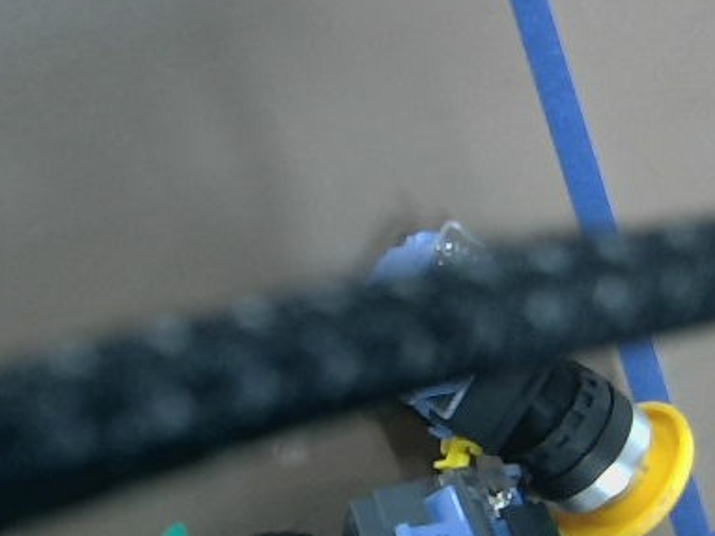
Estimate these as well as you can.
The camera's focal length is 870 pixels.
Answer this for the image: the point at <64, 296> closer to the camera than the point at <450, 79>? yes
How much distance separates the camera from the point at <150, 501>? 184 millimeters
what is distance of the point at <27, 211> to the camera 175 millimeters
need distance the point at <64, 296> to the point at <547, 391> 104 millimeters
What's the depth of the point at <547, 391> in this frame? 185 millimeters
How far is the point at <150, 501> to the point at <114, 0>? 107 millimeters
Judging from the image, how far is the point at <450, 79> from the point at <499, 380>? 72 millimeters
